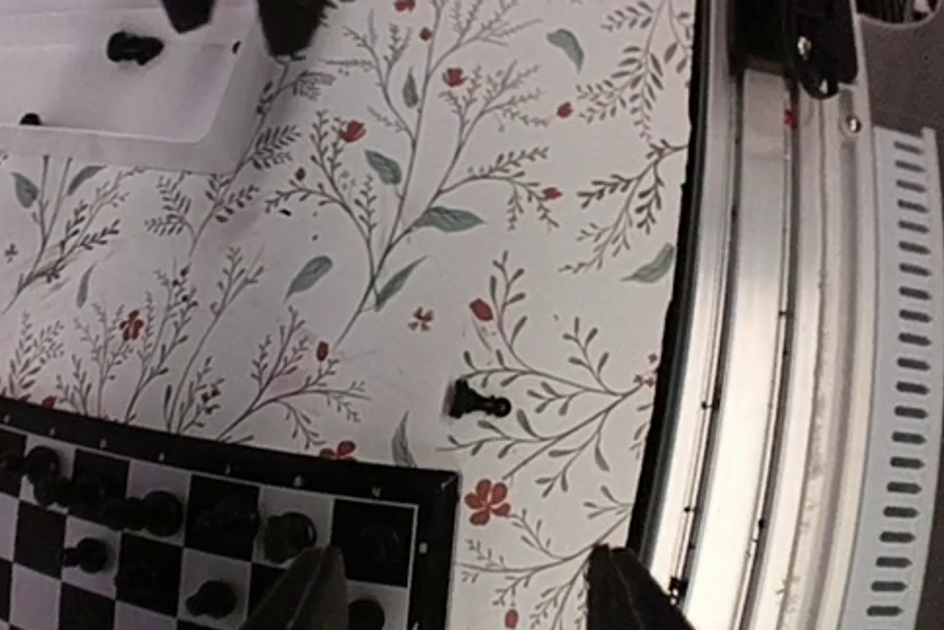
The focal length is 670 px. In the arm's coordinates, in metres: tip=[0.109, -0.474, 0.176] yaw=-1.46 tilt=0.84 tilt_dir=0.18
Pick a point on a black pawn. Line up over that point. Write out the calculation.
Black pawn: at (289, 533)
Spot straight below the gripper: (500, 529)
Error right in the image ~ -0.081 m
Error up in the image ~ -0.003 m
Image right, in the arm's axes = (cos(yaw), sin(yaw)) = (cos(-1.46), sin(-1.46)) = (0.111, -0.994)
Image up, in the arm's axes = (-sin(yaw), cos(yaw)) = (0.994, 0.111)
Move = error right * image right + error up * image up = -0.081 * (0.111, -0.994) + (-0.003) * (0.994, 0.111) = (-0.012, 0.080) m
New position = tip + move = (0.109, -0.474) + (-0.012, 0.080) = (0.097, -0.394) m
Length of the move = sqrt((-0.012)**2 + 0.080**2) = 0.081 m
Lined up before the move (within 0.02 m)? 0.081 >= 0.02, so no
